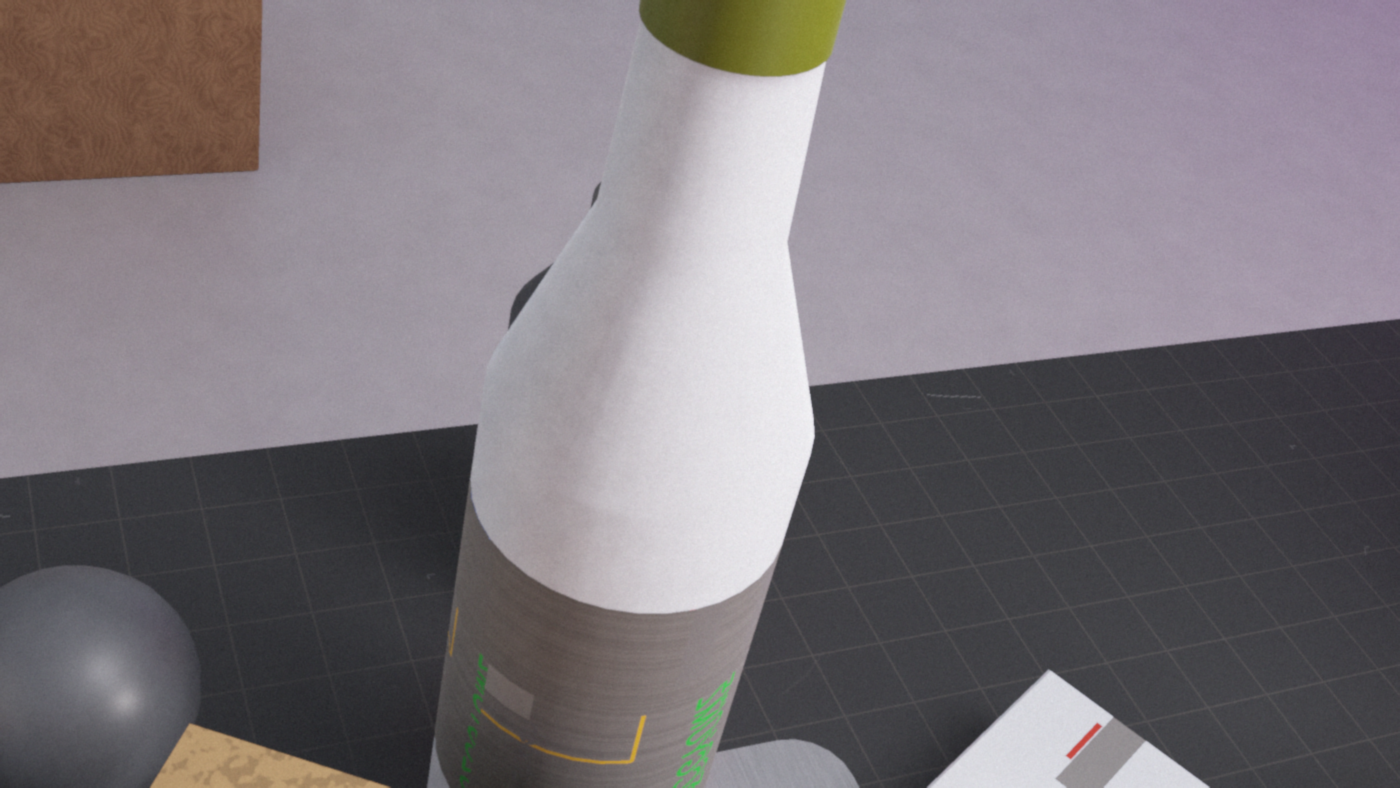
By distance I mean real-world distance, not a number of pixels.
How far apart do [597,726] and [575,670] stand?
0.016 meters

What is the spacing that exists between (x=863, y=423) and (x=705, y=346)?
265 millimetres

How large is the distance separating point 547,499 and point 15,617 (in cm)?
13.4

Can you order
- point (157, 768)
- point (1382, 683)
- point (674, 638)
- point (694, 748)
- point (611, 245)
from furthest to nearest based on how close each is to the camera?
point (1382, 683), point (157, 768), point (694, 748), point (674, 638), point (611, 245)

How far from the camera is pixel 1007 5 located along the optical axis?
8.425ft

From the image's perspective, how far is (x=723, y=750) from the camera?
0.416 metres

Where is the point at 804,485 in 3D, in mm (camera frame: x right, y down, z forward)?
(31, 27, 497)

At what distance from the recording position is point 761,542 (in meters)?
0.293

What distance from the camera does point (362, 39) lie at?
212.4 cm

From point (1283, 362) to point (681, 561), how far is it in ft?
1.248

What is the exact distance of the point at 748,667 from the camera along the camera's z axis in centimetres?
43.9

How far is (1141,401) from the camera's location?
0.562m

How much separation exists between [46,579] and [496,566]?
115 mm

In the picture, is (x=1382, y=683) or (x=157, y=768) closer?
(x=157, y=768)

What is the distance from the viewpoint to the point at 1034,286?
1.987 m

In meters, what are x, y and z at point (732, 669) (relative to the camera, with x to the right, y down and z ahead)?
(0.006, 0.053, 0.320)

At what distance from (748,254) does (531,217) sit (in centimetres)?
165.8

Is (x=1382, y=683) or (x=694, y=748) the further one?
(x=1382, y=683)

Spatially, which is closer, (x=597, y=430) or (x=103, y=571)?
(x=597, y=430)

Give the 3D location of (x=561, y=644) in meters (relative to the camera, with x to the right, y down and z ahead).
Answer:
(-0.025, 0.045, 0.298)

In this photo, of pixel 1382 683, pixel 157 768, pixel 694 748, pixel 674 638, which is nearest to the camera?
pixel 674 638

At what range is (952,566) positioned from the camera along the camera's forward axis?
483 millimetres

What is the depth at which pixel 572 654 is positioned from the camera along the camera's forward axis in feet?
0.979
